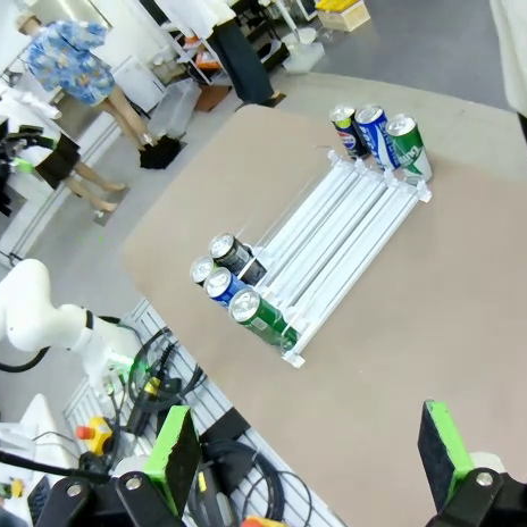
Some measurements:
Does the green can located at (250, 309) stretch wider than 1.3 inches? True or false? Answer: True.
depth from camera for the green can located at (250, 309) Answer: 22.6 inches.
